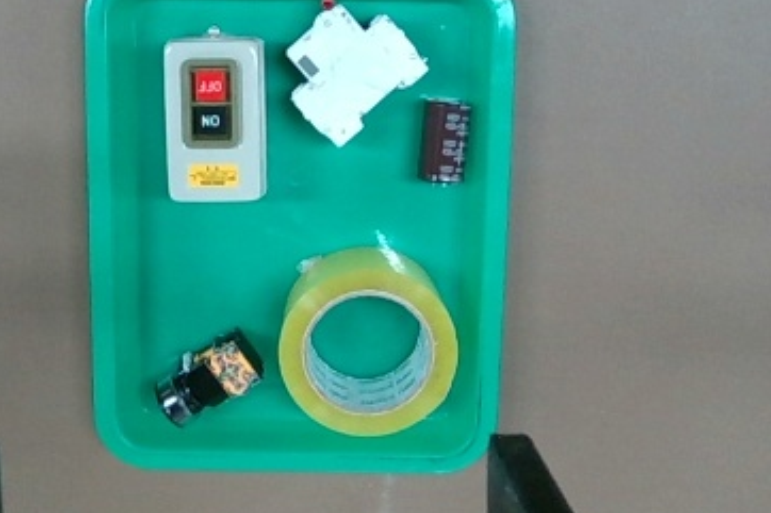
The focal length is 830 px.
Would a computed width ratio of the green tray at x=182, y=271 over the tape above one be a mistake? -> No
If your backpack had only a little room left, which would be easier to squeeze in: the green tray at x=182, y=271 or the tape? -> The tape
